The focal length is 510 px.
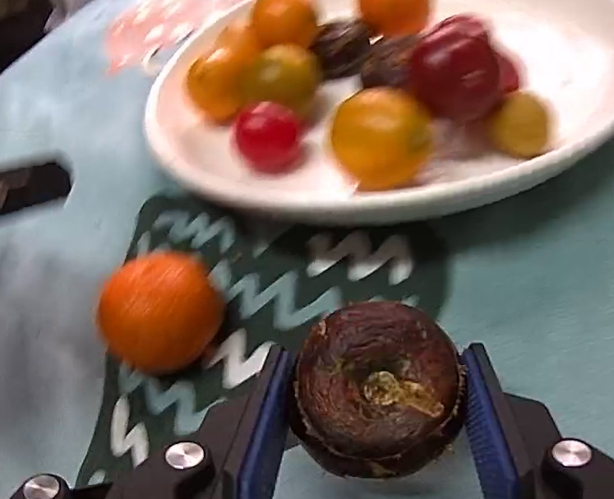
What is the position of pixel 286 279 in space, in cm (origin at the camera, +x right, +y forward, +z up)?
(-0.8, 19.1, -1.1)

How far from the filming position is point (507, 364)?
0.469ft

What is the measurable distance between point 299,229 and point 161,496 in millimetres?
144

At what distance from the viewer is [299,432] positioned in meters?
0.111

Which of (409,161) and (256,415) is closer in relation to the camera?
(256,415)

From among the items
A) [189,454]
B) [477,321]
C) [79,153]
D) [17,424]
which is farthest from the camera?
[79,153]

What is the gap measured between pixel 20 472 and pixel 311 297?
0.456 feet

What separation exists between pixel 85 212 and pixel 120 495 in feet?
0.696

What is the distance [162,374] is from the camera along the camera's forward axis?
0.179m

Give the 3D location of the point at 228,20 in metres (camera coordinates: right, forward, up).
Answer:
(-0.055, 0.305, 0.148)

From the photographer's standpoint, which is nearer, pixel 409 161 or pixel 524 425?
pixel 524 425

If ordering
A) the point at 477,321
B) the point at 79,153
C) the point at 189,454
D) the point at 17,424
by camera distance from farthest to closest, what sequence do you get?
1. the point at 79,153
2. the point at 17,424
3. the point at 477,321
4. the point at 189,454

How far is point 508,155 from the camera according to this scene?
187mm

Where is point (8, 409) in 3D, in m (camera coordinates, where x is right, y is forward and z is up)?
(-0.132, 0.185, -0.069)

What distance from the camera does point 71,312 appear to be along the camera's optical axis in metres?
0.213

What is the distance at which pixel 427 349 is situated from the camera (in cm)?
10.9

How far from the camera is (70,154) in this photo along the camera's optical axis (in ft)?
1.003

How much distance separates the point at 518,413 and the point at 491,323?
0.069 metres

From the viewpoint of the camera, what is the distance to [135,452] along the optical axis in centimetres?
15.9

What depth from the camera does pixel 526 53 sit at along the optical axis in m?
0.238

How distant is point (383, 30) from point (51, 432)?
25.8 centimetres

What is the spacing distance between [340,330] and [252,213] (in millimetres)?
115

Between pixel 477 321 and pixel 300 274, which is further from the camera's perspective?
pixel 300 274
